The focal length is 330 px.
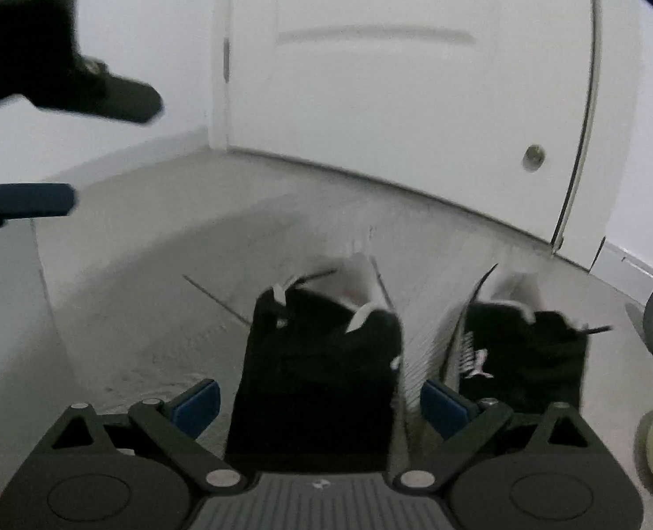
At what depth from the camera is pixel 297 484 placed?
50mm

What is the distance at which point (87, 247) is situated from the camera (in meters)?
0.278

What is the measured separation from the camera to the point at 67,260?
0.827 ft

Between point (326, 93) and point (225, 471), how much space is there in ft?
2.246

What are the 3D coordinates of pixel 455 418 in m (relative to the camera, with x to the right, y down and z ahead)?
(0.040, 0.047, 0.090)

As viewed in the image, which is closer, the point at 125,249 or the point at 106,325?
the point at 106,325

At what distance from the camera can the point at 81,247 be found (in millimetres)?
277

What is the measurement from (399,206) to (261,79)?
53.0cm

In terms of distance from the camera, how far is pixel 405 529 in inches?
1.48

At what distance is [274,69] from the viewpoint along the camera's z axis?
67.4 cm

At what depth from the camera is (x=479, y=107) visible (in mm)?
450

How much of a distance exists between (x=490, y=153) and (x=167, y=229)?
47.0 cm

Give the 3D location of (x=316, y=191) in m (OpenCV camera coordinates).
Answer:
(-0.013, -0.101, 0.451)

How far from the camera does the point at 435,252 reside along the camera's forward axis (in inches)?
12.63

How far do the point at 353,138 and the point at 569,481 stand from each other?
64.8 centimetres

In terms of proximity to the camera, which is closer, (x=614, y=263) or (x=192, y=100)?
(x=614, y=263)

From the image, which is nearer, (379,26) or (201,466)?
(201,466)
